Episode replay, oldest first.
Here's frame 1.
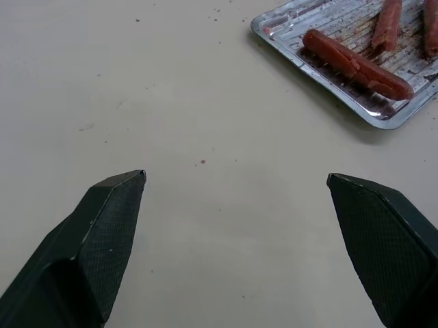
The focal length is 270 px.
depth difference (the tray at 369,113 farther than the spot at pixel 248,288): 0.058 meters
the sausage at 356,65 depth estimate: 0.178 meters
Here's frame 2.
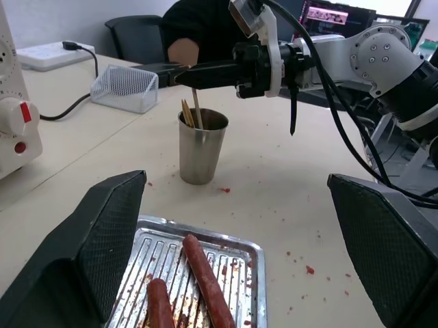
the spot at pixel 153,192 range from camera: 0.319 meters
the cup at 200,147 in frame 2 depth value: 0.309 meters
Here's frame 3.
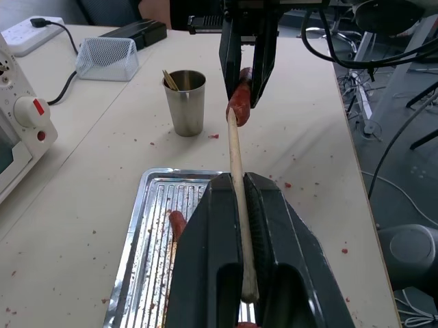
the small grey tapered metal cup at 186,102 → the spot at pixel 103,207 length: 0.169 meters
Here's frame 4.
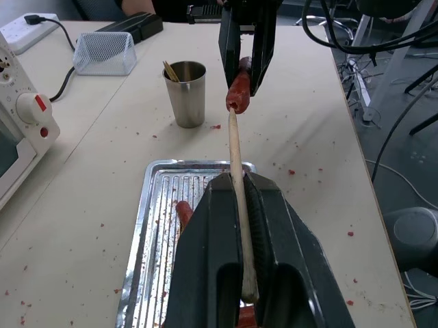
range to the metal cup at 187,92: 0.361 meters
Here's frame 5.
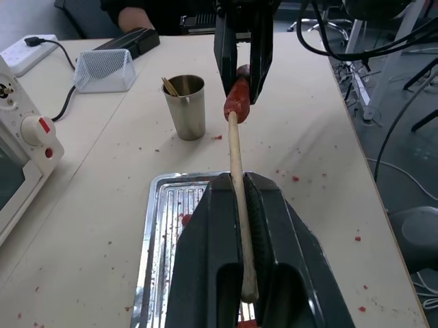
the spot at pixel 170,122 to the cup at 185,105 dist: 0.092 meters
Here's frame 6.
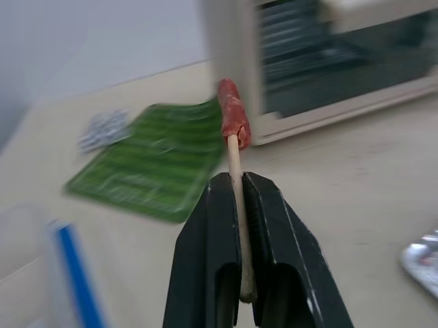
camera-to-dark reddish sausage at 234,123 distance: 0.126 meters
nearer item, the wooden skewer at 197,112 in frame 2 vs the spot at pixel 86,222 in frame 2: The spot at pixel 86,222 in frame 2
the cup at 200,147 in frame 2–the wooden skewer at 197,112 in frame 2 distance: 0.040 meters
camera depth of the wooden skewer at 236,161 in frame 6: 0.105 meters
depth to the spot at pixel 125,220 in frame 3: 0.297 meters
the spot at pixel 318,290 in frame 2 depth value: 0.236 meters
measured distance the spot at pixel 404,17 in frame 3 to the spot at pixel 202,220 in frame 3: 0.300 meters
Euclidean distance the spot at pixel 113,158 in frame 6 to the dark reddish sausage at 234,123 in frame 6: 0.316 meters
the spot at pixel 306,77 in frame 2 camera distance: 0.297 meters
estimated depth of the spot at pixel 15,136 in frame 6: 0.543 meters
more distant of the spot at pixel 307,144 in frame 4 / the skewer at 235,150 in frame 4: The spot at pixel 307,144 in frame 4
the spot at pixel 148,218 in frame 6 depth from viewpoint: 0.306 meters
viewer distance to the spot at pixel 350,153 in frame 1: 0.150 meters
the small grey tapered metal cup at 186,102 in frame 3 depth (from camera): 0.361 meters
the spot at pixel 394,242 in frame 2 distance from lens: 0.066 meters
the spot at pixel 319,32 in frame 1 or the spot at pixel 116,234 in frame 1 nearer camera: The spot at pixel 116,234 in frame 1
